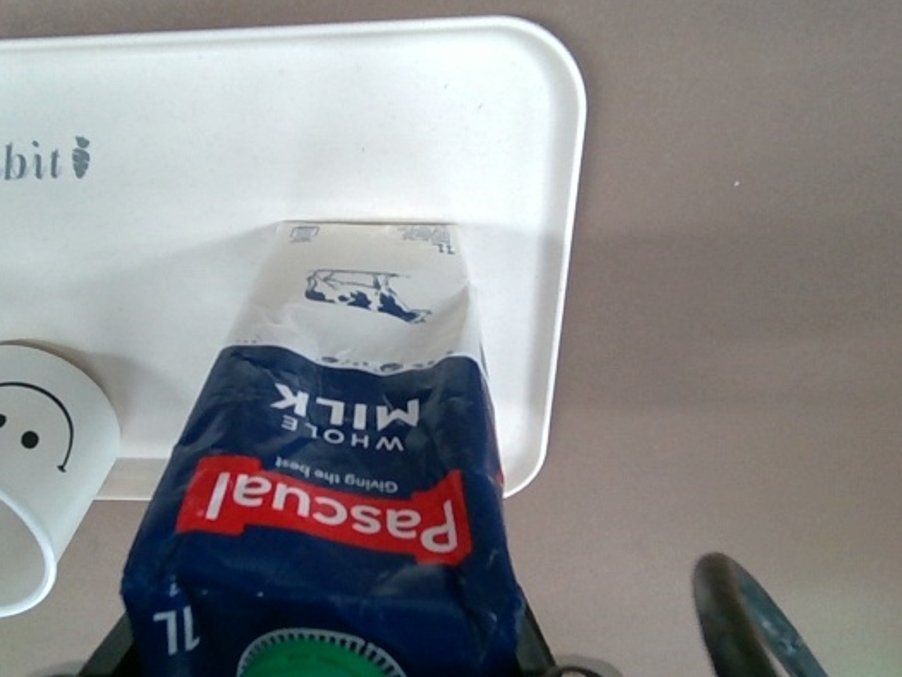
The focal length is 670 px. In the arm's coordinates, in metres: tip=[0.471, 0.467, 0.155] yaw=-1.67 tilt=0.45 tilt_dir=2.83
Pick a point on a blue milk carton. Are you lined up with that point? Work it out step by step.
Blue milk carton: at (327, 516)
Going straight down, the gripper lands at: (380, 311)
Offset right in the picture ≈ 0.003 m
Offset up in the picture ≈ 0.048 m, ignoring height (the point only appears below the landing spot because of the viewpoint)
Picture right, in the arm's axes = (cos(yaw), sin(yaw)) = (cos(-1.67), sin(-1.67)) = (-0.099, -0.995)
Picture up, in the arm's axes = (-sin(yaw), cos(yaw)) = (0.995, -0.099)
Move = offset right * picture right + offset up * picture up = 0.003 * (-0.099, -0.995) + 0.048 * (0.995, -0.099) = (0.047, -0.008) m
Goal = tip + move = (0.471, 0.467) + (0.047, -0.008) = (0.518, 0.459) m
Distance to move = sqrt(0.047^2 + (-0.008)^2) = 0.048 m
Lined up (within 0.02 m)? 0.048 >= 0.02, so no
